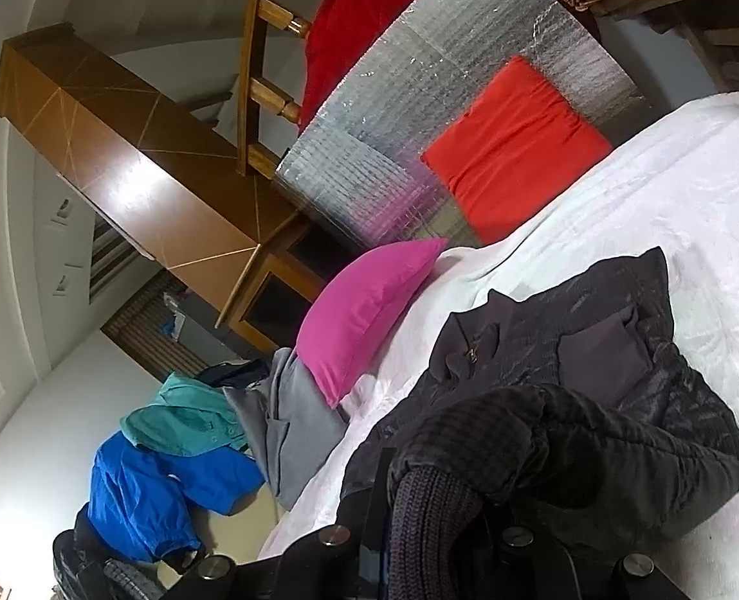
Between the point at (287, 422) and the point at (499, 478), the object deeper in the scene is the point at (287, 422).
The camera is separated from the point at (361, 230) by 50.4 inches.
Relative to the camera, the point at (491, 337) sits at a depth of 20.2 inches.
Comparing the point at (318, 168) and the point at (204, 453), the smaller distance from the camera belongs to the point at (204, 453).
